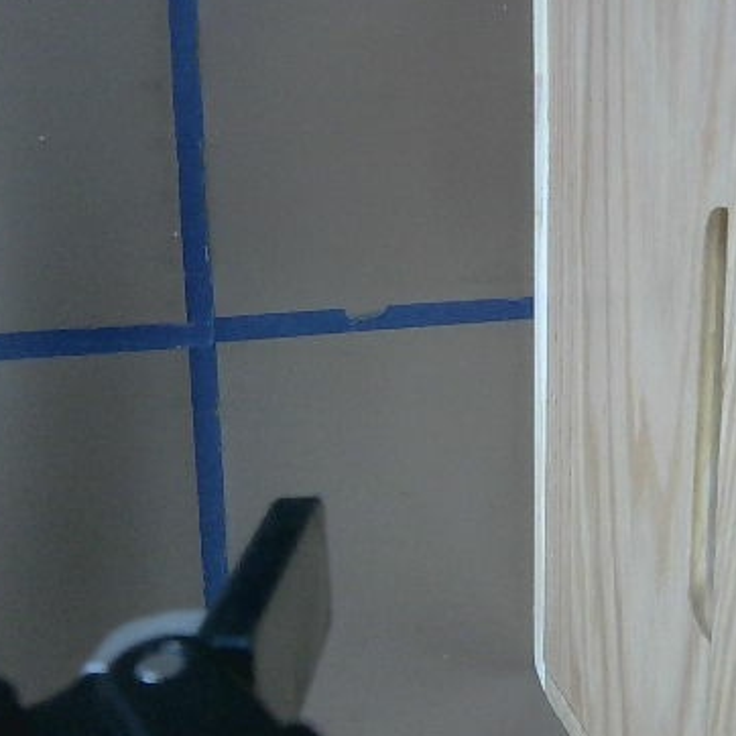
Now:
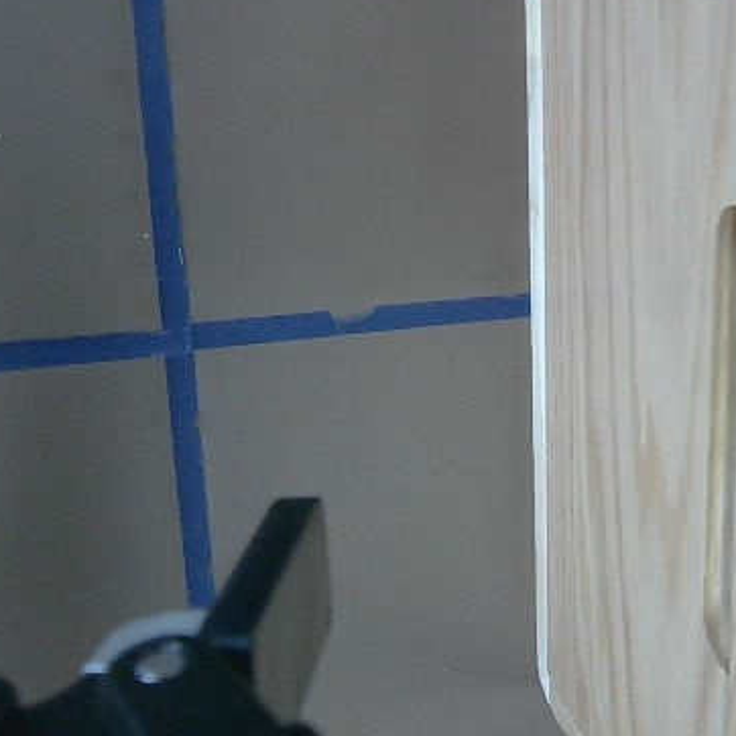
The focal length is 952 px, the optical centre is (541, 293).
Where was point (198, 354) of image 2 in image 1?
[220, 346]
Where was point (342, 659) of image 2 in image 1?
[348, 643]
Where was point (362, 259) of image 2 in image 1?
[376, 260]
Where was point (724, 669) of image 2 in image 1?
[707, 638]
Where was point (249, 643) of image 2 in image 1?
on the gripper
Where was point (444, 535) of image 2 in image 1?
[447, 526]
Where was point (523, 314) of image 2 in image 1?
[525, 314]
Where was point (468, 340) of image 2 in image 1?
[473, 339]
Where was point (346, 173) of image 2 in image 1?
[362, 180]
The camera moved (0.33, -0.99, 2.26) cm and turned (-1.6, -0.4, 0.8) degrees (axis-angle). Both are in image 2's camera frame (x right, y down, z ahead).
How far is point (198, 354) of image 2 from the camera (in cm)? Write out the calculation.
Match in image 1: (220, 346)
Lens distortion: small
Without the rotation = (220, 346) rotated by (1.6, 0.4, -0.8) degrees = (228, 324)
Disparity in x = 228 − 198 = 30 px
Pixels from centre = 228 − 541 = -313 px
Depth = (focal length × move right − pixels from centre × move ahead) / disparity = (952 × 0.33 − (-313) × 2.26) / 30 = (314.16 − (-707.38)) / 30 = 1021.54 / 30 = 34.1 cm
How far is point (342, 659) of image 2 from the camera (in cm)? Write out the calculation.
Match in image 1: (348, 643)
Lens distortion: small
Without the rotation = (348, 643) rotated by (1.6, 0.4, -0.8) degrees = (361, 615)
Disparity in y = 615 − 659 = -44 px
Pixels from centre = 615 − 293 = 322 px
Depth = (focal length × move down − pixels from centre × move ahead) / disparity = (952 × (-0.99) − 322 × 2.26) / (-44) = (-942.48 − 727.72) / (-44) = -1670.2 / (-44) = 38.0 cm
